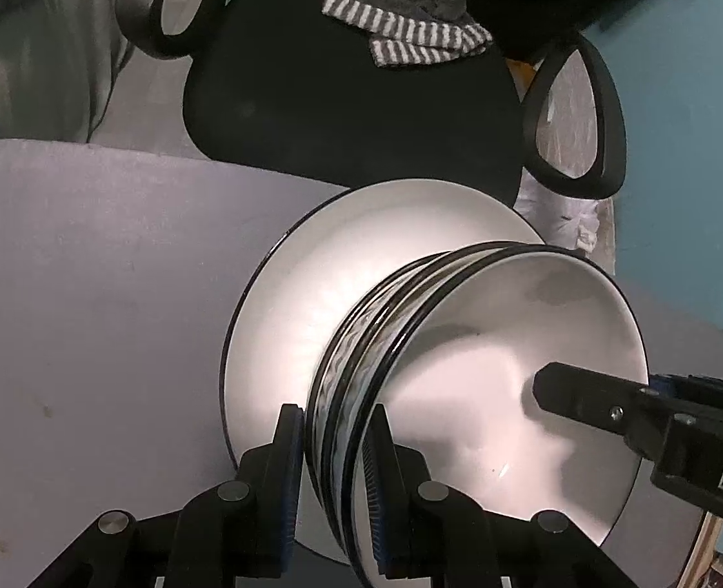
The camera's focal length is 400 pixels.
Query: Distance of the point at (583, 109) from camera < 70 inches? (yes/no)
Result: Yes
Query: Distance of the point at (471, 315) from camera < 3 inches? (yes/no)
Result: No
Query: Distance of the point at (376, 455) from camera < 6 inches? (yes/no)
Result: Yes
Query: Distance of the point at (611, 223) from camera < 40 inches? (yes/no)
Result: Yes
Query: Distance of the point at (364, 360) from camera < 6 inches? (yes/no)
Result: Yes
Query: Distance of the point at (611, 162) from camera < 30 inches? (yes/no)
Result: Yes
